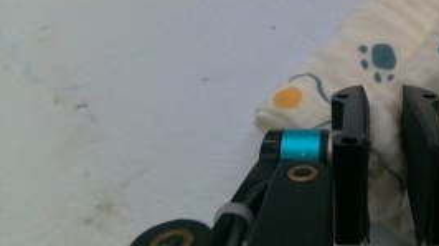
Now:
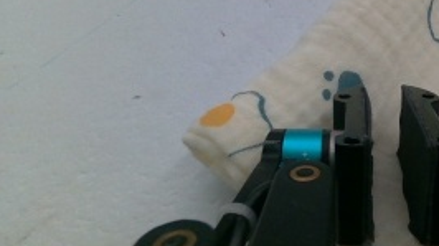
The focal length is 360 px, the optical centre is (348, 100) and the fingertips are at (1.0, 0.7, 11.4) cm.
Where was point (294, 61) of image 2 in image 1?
[333, 47]
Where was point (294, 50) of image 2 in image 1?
[333, 36]
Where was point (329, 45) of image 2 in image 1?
[361, 26]
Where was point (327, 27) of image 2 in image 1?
[358, 13]
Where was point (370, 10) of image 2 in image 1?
out of view
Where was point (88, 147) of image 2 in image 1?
[169, 119]
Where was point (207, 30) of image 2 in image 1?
[261, 25]
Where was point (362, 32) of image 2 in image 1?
[388, 14]
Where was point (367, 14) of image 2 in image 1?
[391, 1]
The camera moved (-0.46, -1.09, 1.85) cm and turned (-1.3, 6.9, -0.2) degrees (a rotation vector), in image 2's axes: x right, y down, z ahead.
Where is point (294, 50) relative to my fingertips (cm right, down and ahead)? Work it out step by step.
In image 1: (333, 36)
Lens distortion: small
Without the rotation = (333, 36) rotated by (1.3, -6.9, 0.2) degrees = (289, 27)
Parallax in y = 27 - 50 = -23 px
Pixels from centre = 27 - 100 = -73 px
Depth = (focal length * move down - pixels from centre * move ahead) / parallax = (360 * (-1.09) - (-73) * 1.85) / (-23) = (-392.4 - (-135.05)) / (-23) = -257.35 / (-23) = 11.2 cm
Right of the camera = (x - centre x) * depth / focal length = (294 - 348) * 11.2 / 360 = -1.7 cm
Down from the camera = (y - centre y) * depth / focal length = (50 - 100) * 11.2 / 360 = -1.6 cm
Offset = (right, down, depth) - fingertips = (-1.7, -1.6, 11.2) - (1.0, 0.7, 11.4) = (-2.7, -2.3, -0.2) cm
Between the fingers? no
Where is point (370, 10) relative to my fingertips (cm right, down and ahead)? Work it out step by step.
In image 1: out of view, so can't triangulate
Depth by eye ≈ 12.4 cm
Right of the camera = (x - centre x) * depth / focal length = (370 - 348) * 12.4 / 360 = 0.8 cm
Down from the camera = (y - centre y) * depth / focal length = (10 - 100) * 12.4 / 360 = -3.1 cm
Offset = (right, down, depth) - fingertips = (0.8, -3.1, 12.4) - (1.0, 0.7, 11.4) = (-0.2, -3.8, 1.0) cm
Between the fingers? no
